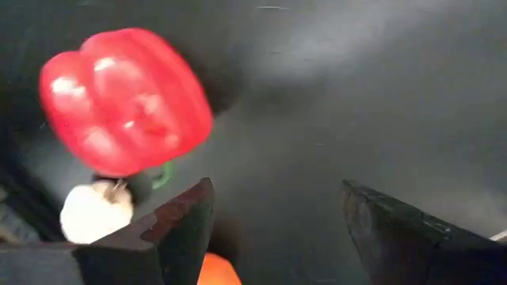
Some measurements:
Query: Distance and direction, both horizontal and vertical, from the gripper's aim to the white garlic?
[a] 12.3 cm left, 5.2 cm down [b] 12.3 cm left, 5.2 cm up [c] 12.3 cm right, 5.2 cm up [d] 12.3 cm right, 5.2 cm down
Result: [a]
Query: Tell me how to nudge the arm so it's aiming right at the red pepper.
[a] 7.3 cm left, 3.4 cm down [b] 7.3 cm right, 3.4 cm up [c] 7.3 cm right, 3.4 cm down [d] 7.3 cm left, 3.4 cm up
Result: [d]
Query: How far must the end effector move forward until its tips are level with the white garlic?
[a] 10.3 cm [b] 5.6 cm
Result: [b]
